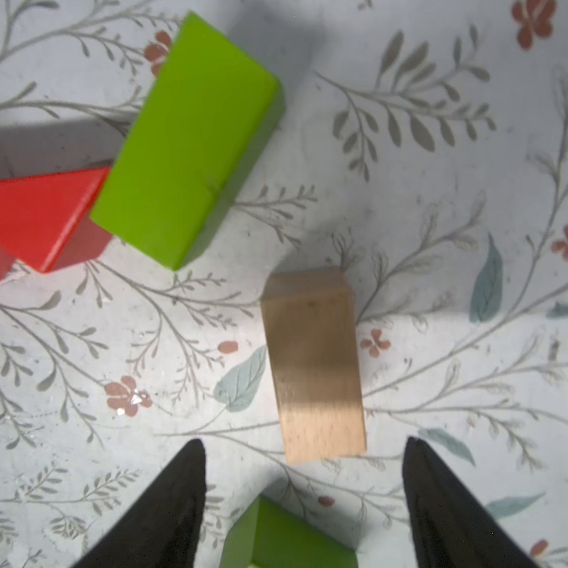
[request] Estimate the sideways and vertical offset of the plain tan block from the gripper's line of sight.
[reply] right 0.001 m, up 0.015 m
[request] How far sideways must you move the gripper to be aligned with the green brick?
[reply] left 0.035 m
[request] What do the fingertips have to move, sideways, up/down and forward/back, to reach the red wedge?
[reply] left 0.084 m, up 0.061 m, forward 0.028 m
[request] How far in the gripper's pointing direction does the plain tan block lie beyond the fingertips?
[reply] around 0.021 m
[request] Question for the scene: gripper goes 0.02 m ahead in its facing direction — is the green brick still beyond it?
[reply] yes
